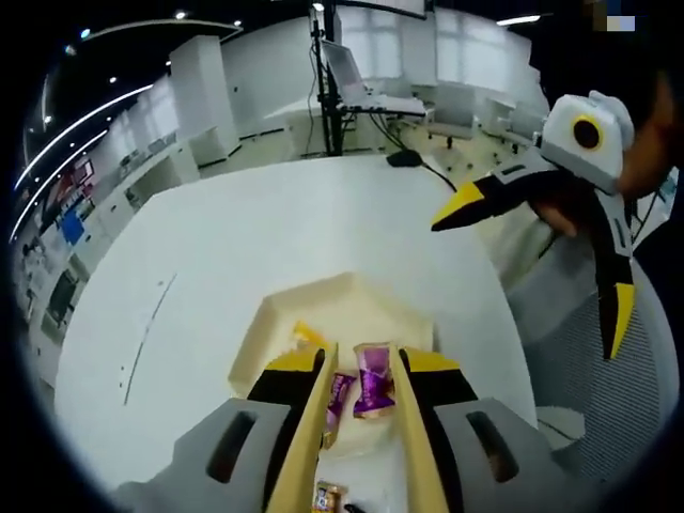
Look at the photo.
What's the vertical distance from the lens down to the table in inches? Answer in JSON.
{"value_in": 9.5}

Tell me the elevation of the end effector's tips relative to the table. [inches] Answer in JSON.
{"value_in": 4.7}

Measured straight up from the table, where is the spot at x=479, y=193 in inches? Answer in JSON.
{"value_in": 6.3}

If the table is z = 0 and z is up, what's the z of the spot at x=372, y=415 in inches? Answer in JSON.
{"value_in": 0.6}

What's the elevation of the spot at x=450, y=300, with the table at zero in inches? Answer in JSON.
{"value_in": 0.0}

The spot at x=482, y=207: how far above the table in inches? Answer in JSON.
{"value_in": 6.0}

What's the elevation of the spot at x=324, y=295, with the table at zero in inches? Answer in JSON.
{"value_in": 0.7}

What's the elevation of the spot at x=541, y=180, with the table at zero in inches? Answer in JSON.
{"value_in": 6.9}

